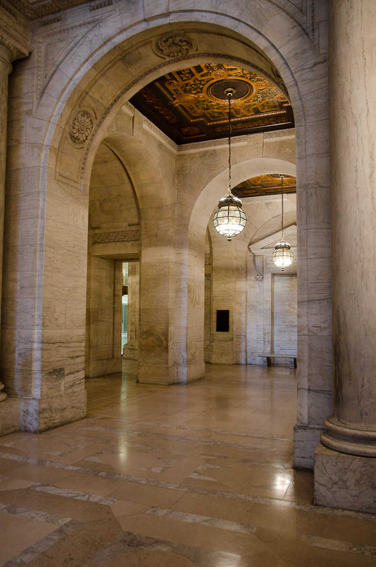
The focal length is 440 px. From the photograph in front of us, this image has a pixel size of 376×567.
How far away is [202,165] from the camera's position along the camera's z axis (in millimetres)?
11085

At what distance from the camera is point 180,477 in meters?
4.25

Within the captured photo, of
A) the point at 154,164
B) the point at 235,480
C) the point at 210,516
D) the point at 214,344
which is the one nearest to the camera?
the point at 210,516

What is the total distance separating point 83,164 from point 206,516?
5.52 m

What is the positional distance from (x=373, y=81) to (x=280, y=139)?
22.0ft

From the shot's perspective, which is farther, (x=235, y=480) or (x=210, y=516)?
(x=235, y=480)

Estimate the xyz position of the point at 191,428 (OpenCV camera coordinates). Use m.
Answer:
(0.05, 2.03, 6.20)

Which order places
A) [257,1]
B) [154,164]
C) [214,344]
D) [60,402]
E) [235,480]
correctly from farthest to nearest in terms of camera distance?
[214,344], [154,164], [60,402], [257,1], [235,480]

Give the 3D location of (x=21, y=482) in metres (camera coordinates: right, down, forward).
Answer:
(-1.54, 1.84, 4.09)

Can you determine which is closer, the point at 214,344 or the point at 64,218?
the point at 64,218

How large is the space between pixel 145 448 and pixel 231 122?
7631mm

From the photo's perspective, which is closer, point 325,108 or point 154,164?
point 325,108

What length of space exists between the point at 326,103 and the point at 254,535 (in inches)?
165

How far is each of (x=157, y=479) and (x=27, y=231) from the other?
3.90 m

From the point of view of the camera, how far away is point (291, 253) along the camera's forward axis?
14647 mm

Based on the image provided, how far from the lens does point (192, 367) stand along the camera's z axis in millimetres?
11286

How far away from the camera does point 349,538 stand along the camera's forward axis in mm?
3108

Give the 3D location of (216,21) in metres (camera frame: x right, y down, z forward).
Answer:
(0.35, -3.30, 5.62)

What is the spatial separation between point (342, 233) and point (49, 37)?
532 cm

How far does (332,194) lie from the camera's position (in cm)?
414

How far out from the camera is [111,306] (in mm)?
12512

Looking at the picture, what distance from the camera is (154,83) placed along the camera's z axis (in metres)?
8.43

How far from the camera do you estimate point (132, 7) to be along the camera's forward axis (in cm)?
605
